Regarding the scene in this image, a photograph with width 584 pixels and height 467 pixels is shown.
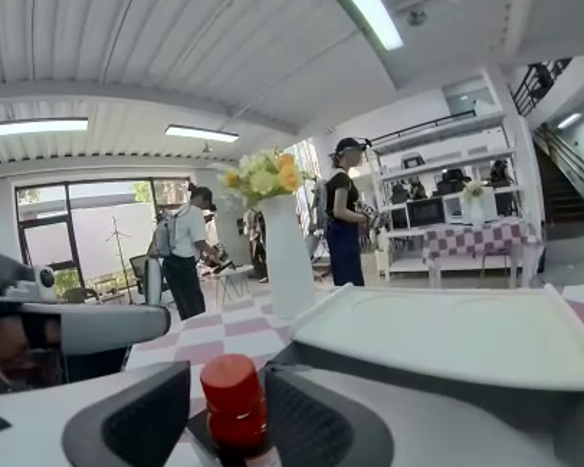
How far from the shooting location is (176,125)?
97.05 inches

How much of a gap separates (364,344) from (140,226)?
454.0cm

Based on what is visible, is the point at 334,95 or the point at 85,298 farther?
the point at 334,95

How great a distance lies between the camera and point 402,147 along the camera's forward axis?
3.239 meters

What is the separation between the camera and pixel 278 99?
124.46 inches

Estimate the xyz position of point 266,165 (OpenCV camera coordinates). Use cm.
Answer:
(-4.5, -13.1, 41.5)

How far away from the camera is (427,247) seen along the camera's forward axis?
67.32 inches

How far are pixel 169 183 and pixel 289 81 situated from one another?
3.122 meters

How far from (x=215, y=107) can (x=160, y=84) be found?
85.9 cm

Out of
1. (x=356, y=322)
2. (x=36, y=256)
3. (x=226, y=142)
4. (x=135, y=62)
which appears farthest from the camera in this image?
(x=226, y=142)

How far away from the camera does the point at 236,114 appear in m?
2.926

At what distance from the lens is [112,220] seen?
3.148 m

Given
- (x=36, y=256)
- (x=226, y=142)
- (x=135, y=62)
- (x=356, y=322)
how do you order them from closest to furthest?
(x=356, y=322) → (x=135, y=62) → (x=36, y=256) → (x=226, y=142)

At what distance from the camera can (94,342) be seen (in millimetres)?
90

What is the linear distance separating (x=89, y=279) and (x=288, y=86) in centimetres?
456.4

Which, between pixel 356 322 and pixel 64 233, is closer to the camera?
pixel 356 322

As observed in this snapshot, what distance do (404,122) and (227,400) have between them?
883.5 centimetres

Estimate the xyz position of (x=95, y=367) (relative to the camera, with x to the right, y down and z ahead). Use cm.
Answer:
(-13.7, 9.9, 9.7)

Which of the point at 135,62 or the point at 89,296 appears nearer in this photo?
the point at 135,62

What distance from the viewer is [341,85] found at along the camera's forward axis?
3.085 m

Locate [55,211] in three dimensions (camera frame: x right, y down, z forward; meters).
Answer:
(-3.979, -0.506, 2.322)

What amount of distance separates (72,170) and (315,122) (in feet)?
14.839

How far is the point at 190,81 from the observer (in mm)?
2165
